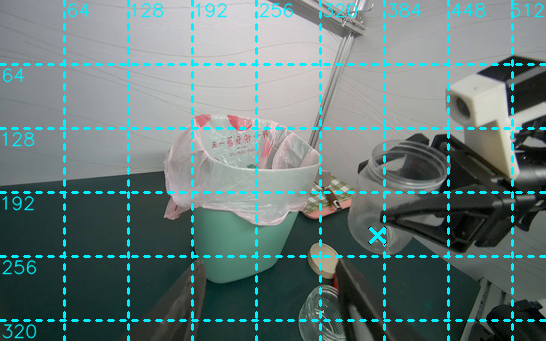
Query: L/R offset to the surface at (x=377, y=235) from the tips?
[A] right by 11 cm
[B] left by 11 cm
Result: A
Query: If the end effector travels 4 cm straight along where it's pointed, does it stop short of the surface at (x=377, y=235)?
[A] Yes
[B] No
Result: A
